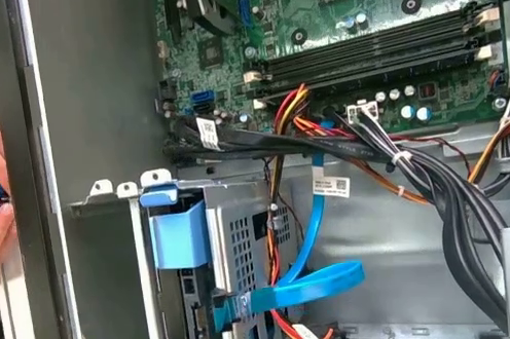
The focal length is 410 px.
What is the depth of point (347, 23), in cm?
27.5
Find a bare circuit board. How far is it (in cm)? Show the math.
Pixel: (316, 17)
Edges: (157, 49), (504, 49)
Size in the image = 504 - 157 = 347 px
True size ≈ 24.8 cm
Depth = focal length × true size / size in the image = 410 × 24.8 / 347 = 29.3 cm
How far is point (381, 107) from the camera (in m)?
0.274
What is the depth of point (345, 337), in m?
0.308
